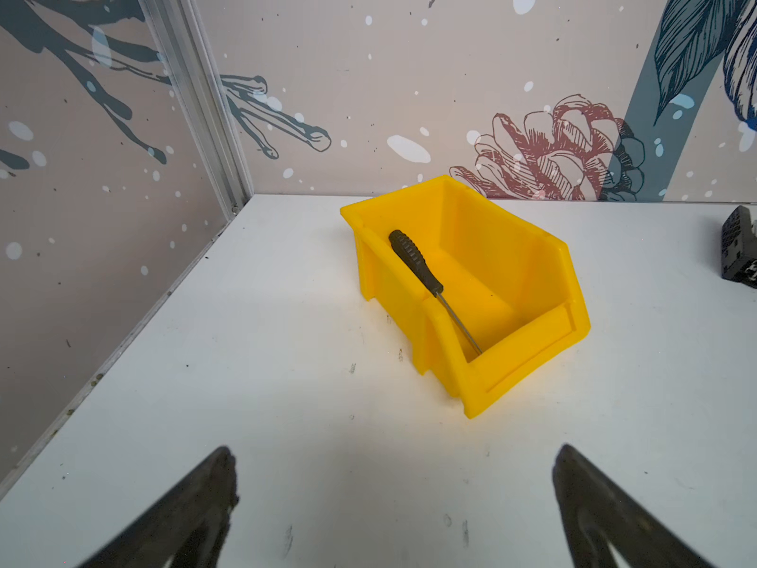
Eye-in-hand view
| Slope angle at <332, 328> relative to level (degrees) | 0 |
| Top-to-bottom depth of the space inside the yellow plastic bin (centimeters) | 8 |
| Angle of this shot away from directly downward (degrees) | 48 |
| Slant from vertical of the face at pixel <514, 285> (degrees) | 2 |
